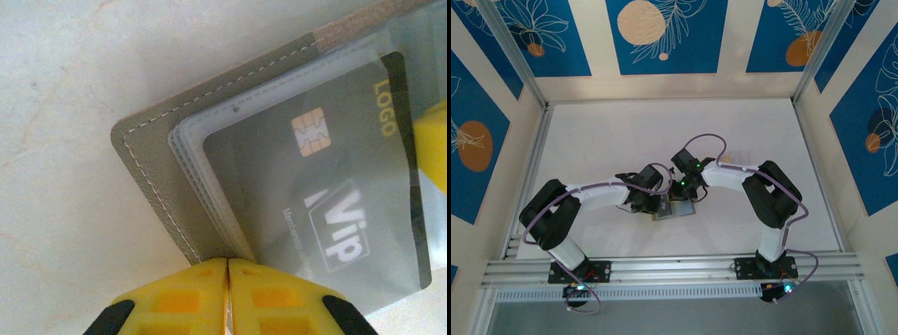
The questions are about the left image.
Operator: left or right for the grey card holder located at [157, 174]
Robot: Left.
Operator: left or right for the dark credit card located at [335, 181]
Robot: Right.
